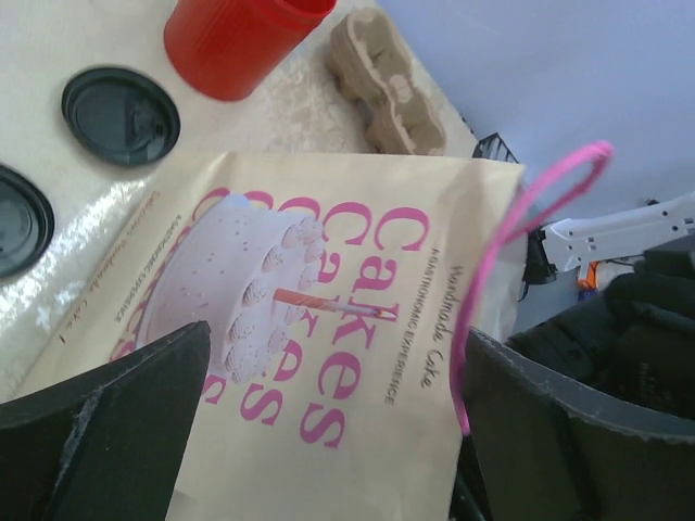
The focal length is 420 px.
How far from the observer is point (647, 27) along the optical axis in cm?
61.0

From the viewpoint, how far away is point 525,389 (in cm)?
9.0

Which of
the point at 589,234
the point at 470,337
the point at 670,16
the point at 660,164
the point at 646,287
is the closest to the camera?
the point at 470,337

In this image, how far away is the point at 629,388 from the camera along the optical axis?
0.561 feet

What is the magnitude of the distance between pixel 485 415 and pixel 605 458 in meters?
0.054

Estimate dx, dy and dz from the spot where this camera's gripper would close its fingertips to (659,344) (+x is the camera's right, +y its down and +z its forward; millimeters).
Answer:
(125, 6, 11)

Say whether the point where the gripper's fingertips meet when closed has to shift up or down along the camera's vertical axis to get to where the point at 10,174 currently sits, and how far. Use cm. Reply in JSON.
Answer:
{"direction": "up", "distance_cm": 9.1}

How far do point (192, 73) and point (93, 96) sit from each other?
97 mm

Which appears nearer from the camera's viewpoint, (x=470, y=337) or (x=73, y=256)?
(x=470, y=337)

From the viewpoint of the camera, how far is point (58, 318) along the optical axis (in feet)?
1.063

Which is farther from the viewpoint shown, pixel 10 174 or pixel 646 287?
pixel 10 174

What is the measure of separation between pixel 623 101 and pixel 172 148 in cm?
71.2

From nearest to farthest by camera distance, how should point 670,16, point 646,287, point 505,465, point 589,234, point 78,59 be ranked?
point 505,465 < point 646,287 < point 78,59 < point 589,234 < point 670,16

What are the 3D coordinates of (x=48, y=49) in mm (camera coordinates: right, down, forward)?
(-260, -182, 356)

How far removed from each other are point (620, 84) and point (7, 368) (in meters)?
0.863

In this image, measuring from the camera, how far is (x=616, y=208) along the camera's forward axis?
34.15 inches

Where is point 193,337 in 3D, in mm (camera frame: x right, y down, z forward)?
(-51, 23, 133)

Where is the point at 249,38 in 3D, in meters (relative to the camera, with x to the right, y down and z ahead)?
(-0.093, -0.199, 0.370)

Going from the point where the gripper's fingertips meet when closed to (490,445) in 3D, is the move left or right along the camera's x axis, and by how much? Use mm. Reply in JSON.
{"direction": "right", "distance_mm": 45}

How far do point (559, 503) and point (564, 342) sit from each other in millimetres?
146

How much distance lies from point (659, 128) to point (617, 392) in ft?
2.379

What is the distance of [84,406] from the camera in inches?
3.08

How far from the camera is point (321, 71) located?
0.565 meters

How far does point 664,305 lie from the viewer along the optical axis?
181 mm

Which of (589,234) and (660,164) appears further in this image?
(660,164)

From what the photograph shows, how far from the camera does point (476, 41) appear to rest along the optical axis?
28.07 inches

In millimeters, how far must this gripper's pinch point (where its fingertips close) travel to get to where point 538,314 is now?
748
